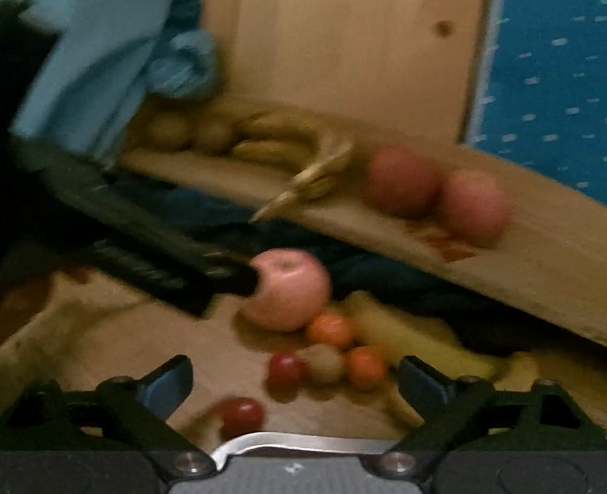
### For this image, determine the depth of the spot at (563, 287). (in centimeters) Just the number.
23.6

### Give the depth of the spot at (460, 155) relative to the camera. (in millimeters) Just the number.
306

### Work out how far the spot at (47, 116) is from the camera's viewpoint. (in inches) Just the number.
10.8

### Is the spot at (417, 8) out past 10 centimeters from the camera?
Yes

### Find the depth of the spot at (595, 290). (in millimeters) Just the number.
236

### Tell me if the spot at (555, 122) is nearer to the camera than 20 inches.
Yes

